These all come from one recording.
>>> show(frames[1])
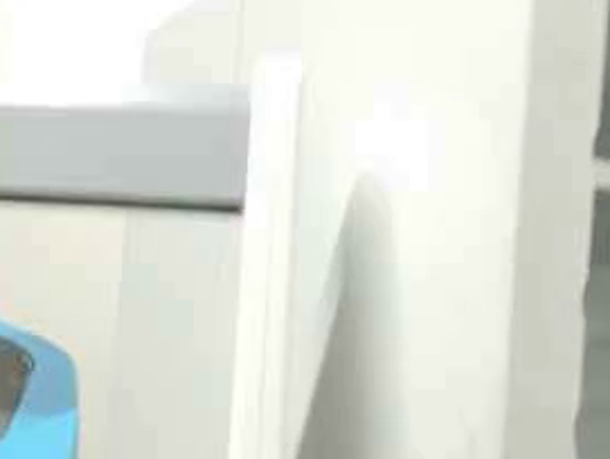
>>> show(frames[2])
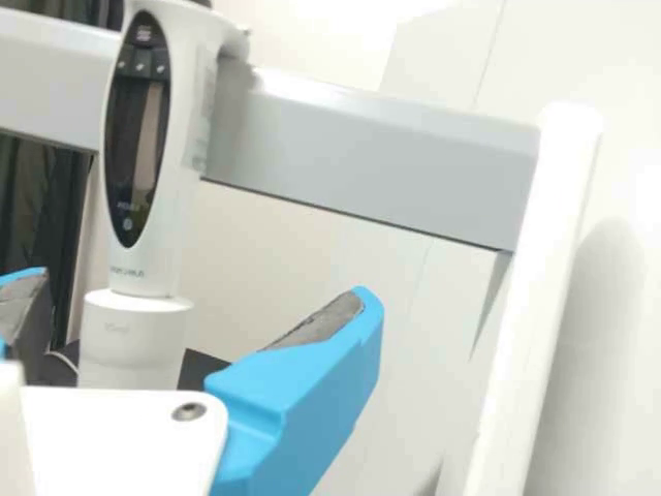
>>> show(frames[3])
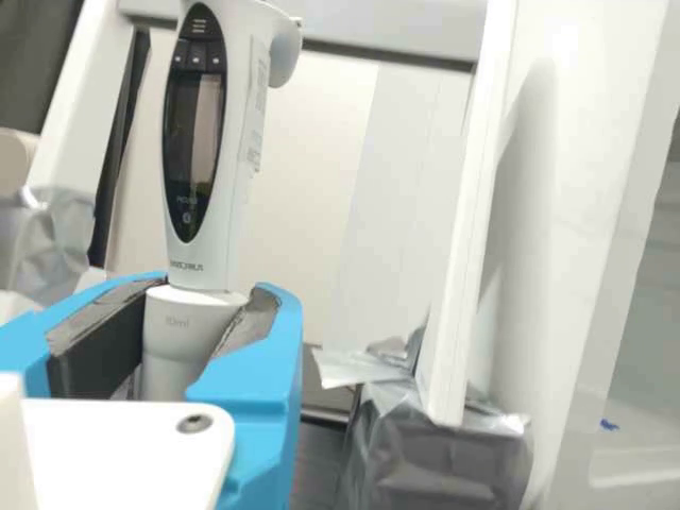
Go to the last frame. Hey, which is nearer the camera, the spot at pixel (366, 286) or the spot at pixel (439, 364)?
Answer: the spot at pixel (439, 364)
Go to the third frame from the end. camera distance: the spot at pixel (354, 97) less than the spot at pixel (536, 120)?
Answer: no
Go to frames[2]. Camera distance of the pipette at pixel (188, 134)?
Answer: 0.157 m
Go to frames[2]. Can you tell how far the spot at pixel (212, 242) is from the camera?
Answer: 1.045 m
